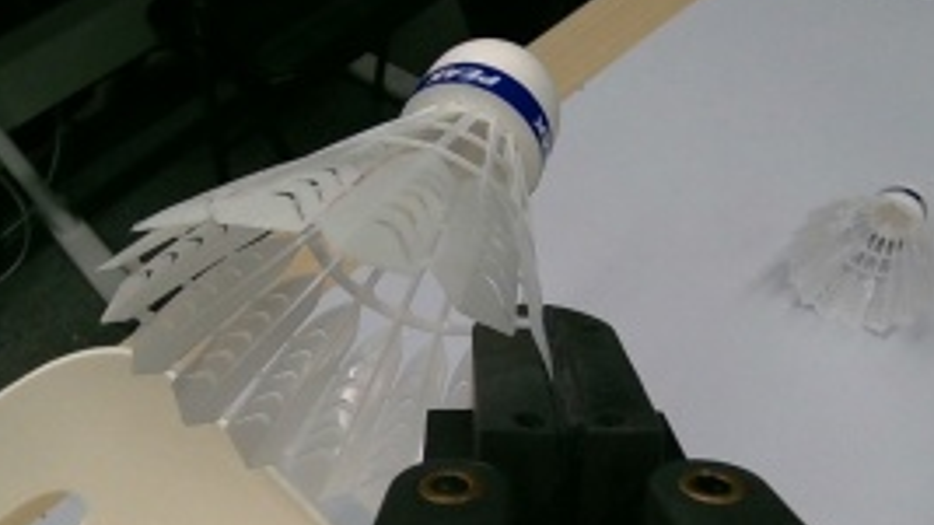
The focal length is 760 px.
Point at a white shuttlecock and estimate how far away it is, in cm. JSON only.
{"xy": [865, 260], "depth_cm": 36.8}
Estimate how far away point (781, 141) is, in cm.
43.4
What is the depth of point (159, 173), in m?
1.688
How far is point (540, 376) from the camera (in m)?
0.095
